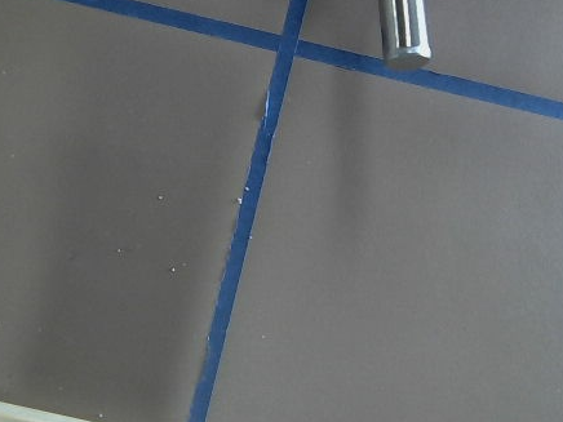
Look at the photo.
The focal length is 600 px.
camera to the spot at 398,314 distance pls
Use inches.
13.8
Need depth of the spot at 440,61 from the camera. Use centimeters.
34.3
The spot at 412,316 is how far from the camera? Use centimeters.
35.2
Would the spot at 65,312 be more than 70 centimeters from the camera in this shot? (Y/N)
N
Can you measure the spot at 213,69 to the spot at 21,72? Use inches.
4.4
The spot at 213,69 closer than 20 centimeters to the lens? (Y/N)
N
